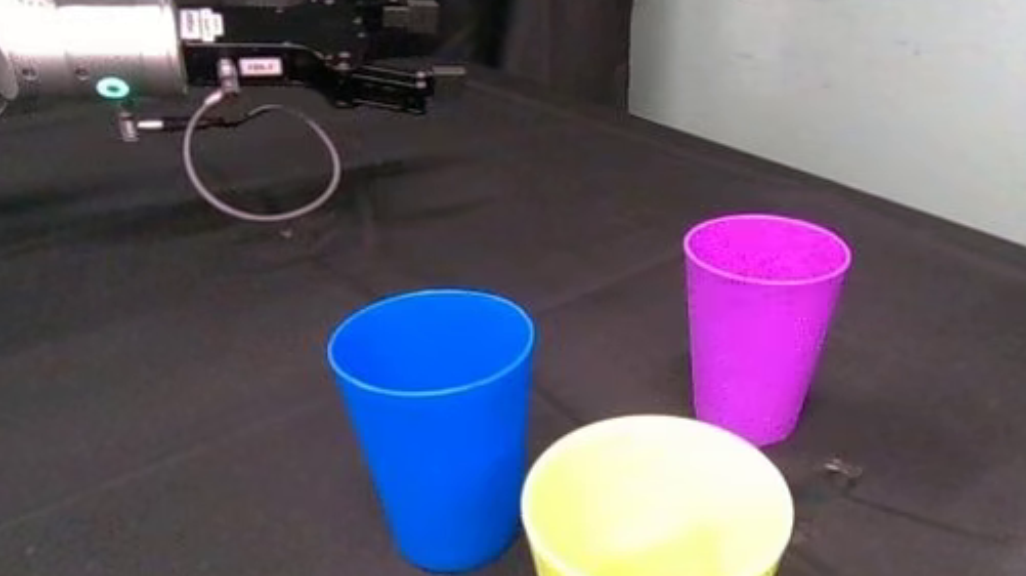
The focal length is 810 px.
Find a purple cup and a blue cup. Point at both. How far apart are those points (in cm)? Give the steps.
Purple cup: at (754, 380), depth ≈ 31.2 cm
Blue cup: at (431, 361), depth ≈ 28.7 cm
Difference across the image ≈ 12.0 cm
Depth difference = 31.2 − 28.7 = 2.5 cm
Total distance = √(difference across the image² + depth difference²) = √(12.0² + 2.5²) = 12.3 cm
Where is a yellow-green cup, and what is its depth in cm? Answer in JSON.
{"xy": [660, 515], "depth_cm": 22.1}
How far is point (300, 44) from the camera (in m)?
0.439
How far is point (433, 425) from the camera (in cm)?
23.1
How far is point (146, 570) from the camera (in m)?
0.277
